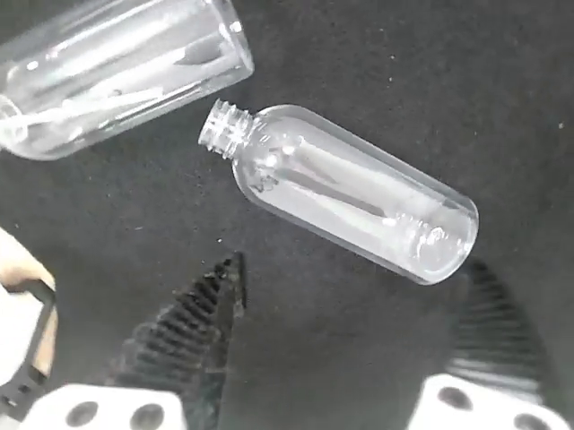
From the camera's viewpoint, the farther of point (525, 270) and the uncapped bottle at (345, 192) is point (525, 270).
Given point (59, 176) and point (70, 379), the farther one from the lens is point (70, 379).
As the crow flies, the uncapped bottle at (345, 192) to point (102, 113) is 0.11 m.
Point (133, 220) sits 0.19 m from the camera.
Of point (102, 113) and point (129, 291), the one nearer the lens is point (102, 113).
